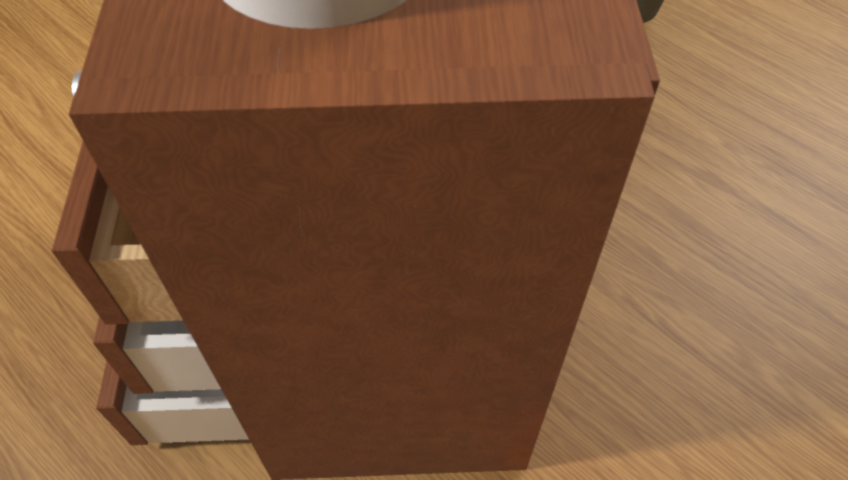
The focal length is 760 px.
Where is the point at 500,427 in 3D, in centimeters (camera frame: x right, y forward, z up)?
(4.8, 47.5, -11.7)

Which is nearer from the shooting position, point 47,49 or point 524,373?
point 524,373

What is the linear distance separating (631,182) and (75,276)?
49.5 centimetres

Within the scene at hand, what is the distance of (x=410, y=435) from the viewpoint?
480 mm

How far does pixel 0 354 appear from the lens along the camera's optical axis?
60.0 centimetres

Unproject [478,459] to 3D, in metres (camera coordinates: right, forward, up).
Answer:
(0.038, 0.524, -0.151)

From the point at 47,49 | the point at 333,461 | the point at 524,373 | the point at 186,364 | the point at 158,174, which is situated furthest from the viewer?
the point at 47,49

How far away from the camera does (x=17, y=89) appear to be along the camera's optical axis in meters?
0.77

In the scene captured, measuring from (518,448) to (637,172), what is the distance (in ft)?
1.02

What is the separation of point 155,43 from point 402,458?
34.6 cm

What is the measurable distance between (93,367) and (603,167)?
0.47 meters

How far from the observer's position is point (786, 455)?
553 mm

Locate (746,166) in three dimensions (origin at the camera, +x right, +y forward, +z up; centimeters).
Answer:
(29.9, 70.6, 6.8)

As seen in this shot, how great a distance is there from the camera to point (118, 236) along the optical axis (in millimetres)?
363

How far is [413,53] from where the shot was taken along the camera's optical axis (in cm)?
25.1

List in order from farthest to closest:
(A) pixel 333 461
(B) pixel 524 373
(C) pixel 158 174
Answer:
(A) pixel 333 461 > (B) pixel 524 373 > (C) pixel 158 174

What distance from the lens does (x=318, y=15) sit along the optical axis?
0.25 meters

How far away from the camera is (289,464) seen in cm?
51.7

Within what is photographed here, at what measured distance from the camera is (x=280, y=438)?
47.6 centimetres

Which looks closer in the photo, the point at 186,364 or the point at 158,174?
the point at 158,174

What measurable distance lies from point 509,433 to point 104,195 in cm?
27.9
